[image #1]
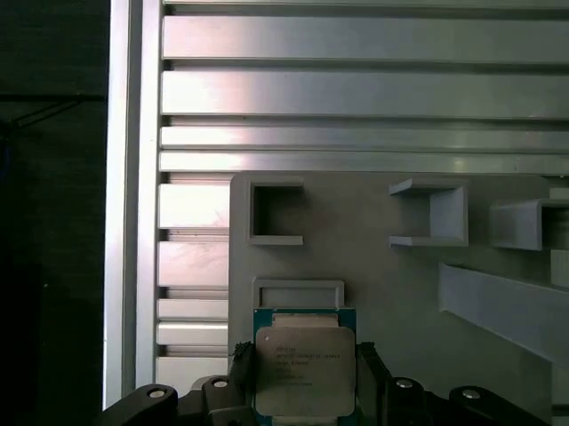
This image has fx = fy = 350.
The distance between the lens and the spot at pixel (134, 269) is 24.6 cm.
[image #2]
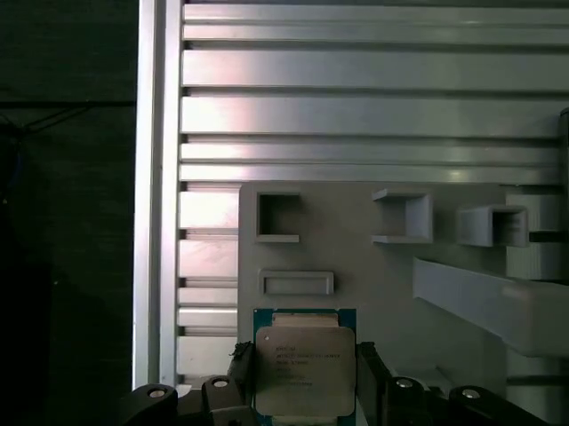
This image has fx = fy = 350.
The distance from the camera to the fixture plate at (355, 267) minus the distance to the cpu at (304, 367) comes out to 13.4 cm.
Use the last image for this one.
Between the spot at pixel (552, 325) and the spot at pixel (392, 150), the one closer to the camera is the spot at pixel (552, 325).
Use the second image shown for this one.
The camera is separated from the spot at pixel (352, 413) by 15.0 cm.
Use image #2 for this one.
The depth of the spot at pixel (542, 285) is 15.1 cm.
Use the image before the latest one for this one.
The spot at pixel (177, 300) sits 24.2 cm from the camera.
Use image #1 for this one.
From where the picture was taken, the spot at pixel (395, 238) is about 22.6 cm away.
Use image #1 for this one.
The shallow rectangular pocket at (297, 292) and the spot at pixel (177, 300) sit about 8.4 cm from each other.
